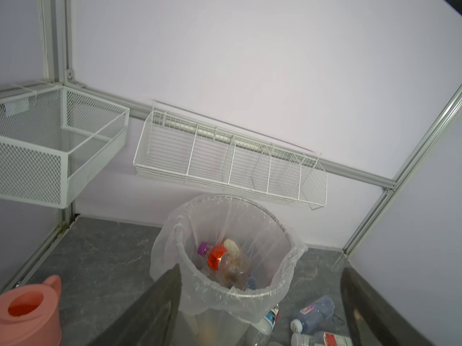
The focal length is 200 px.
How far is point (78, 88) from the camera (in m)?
0.48
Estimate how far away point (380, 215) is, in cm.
91.2
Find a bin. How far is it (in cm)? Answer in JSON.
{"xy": [222, 212], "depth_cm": 53.4}
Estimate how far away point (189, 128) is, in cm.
58.6
